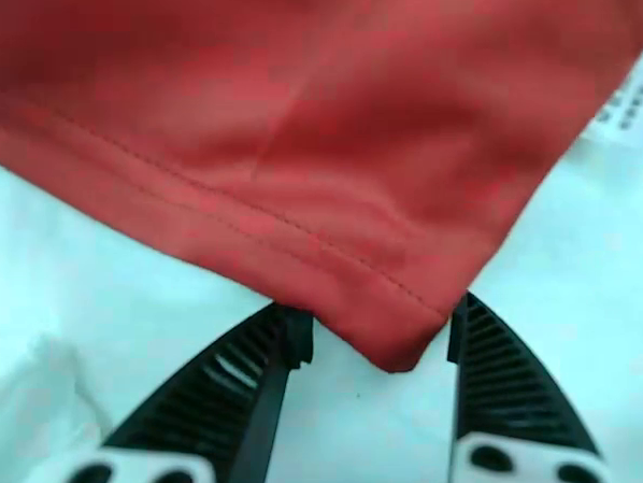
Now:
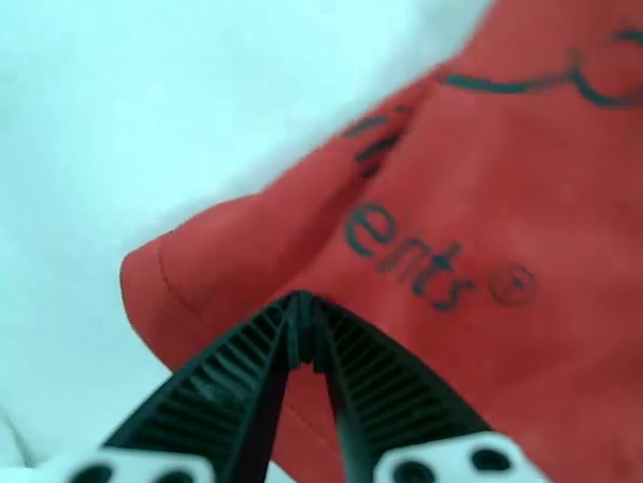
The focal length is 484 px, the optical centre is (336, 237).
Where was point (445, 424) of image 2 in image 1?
on the gripper
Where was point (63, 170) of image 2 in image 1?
out of view
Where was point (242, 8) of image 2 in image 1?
out of view
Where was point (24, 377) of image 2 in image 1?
out of view
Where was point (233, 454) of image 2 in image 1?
on the gripper
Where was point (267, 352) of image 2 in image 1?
on the gripper
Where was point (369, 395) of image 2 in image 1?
on the gripper
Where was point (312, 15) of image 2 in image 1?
out of view
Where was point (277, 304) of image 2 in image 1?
moved
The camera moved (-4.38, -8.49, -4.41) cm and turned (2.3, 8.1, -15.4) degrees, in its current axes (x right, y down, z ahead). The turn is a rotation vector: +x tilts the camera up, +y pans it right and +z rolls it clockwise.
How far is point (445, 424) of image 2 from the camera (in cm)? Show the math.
Same point in image 1: it moves with the camera, so can't triangulate
Estimated depth ≈ 8.4 cm
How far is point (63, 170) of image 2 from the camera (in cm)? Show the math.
Same point in image 1: out of view, so can't triangulate
Estimated depth ≈ 14.6 cm
